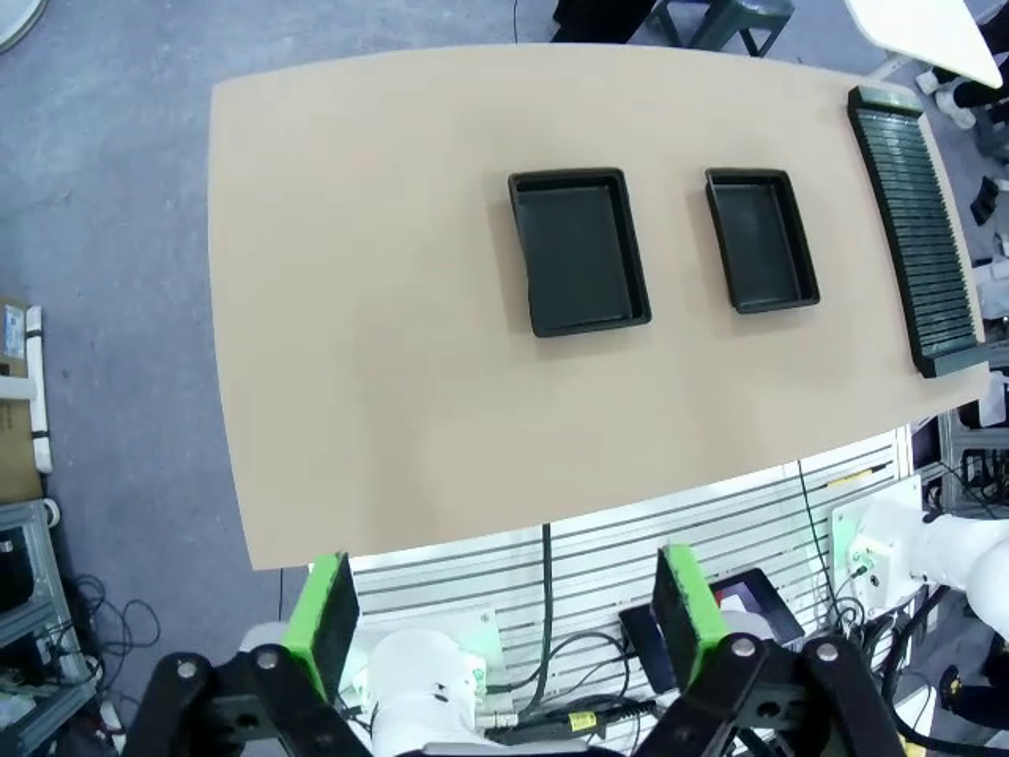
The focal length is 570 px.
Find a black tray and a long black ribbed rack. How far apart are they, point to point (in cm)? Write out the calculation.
Black tray: pixel (573, 213), depth: about 64.4 cm
Long black ribbed rack: pixel (885, 117), depth: about 72.4 cm
Gap in the image plane: about 61.2 cm
Depth gap = 72.4 - 64.4 = 8.0 cm
Total distance = sqrt(gap in the image plane^2 + depth gap^2) = sqrt(61.2^2 + 8.0^2) = 61.7 cm
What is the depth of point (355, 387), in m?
0.596
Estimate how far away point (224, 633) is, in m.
1.352
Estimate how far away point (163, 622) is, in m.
1.320
